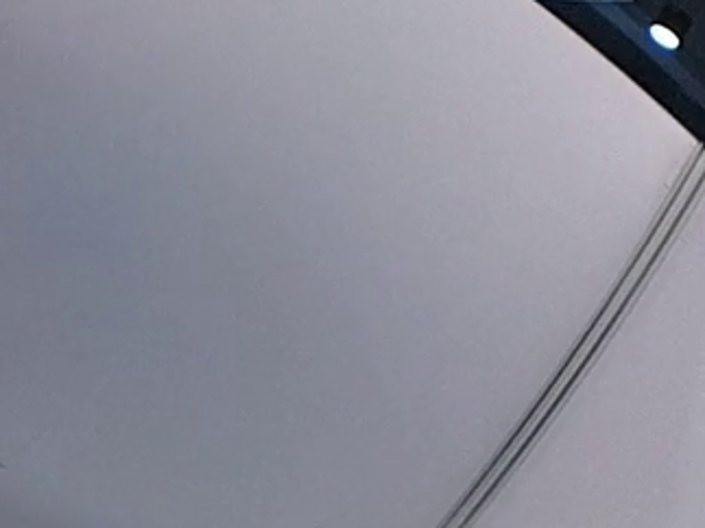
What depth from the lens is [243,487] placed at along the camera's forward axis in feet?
3.23

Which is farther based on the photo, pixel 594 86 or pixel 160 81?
pixel 594 86

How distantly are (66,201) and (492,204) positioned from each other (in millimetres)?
518

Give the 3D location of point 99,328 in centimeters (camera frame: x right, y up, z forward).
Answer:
(-30.3, -7.5, 86.7)

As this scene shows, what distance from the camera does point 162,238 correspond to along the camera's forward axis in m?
0.86

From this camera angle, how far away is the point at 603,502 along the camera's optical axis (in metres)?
0.88

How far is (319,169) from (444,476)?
486 mm

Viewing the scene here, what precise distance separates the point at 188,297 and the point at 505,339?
428 millimetres

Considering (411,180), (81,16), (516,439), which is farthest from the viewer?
(516,439)

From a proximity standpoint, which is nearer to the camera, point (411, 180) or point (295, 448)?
point (411, 180)

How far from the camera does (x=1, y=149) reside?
0.78 metres

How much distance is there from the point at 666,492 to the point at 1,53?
89.6cm

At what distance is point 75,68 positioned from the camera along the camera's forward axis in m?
0.77

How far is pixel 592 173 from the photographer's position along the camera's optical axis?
0.97m

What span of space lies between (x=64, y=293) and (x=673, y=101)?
3752mm

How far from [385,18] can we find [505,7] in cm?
15.4

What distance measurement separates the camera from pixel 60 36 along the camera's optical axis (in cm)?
75.8

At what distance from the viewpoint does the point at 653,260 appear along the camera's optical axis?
101.8cm

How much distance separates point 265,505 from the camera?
1.00 m

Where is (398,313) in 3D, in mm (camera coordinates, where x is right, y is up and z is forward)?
(58, -62, 961)

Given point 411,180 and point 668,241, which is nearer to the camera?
point 411,180

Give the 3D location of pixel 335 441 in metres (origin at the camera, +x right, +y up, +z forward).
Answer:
(-0.021, -0.238, 0.997)

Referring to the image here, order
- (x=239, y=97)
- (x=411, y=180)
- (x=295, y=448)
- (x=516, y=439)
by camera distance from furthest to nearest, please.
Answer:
(x=516, y=439)
(x=295, y=448)
(x=411, y=180)
(x=239, y=97)
